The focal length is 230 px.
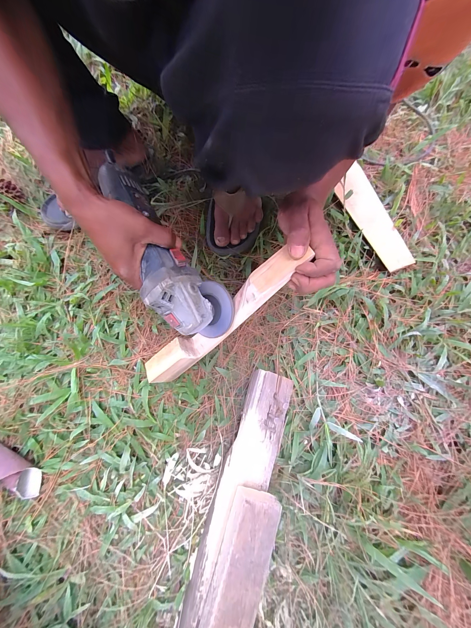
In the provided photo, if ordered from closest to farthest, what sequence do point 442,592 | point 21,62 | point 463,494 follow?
point 21,62 → point 442,592 → point 463,494

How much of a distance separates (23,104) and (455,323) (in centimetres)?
69.7

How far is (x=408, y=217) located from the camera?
481mm

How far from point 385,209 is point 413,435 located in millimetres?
434

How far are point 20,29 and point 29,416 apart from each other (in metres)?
0.496

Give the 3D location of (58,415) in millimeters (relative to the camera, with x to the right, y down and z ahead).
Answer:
(-300, 172, 396)

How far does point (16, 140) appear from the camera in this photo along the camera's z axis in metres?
0.528

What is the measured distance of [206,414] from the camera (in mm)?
412

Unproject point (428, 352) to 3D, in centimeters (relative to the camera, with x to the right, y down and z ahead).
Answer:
(34.5, 6.9, 41.8)

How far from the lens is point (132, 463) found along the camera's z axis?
373 mm

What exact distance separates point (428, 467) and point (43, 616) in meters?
0.627

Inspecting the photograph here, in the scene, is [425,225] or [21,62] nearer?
[21,62]

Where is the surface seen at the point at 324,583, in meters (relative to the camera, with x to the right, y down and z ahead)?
(0.132, 0.399, 0.347)

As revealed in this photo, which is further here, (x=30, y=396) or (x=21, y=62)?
(x=30, y=396)

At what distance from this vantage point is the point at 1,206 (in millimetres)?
482

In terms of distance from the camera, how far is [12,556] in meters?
0.350

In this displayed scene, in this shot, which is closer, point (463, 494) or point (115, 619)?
point (115, 619)

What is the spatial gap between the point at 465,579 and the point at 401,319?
0.392 meters

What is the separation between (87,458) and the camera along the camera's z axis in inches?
14.73

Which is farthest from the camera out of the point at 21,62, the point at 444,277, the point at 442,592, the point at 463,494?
the point at 444,277

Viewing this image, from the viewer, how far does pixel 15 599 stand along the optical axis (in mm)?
335

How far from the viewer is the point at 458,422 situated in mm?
397

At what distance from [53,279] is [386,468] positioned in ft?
2.271
